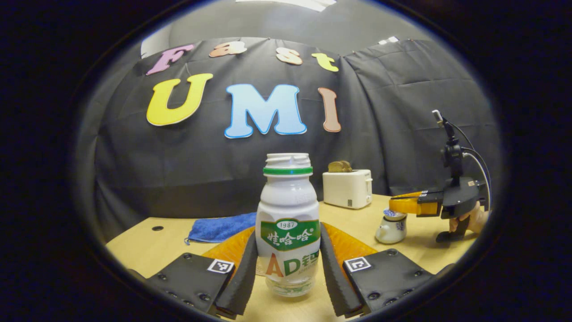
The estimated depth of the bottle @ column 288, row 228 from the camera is 0.091 metres.
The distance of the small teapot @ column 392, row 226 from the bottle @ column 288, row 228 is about 0.263 metres.
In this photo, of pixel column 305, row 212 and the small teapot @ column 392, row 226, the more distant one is the small teapot @ column 392, row 226.
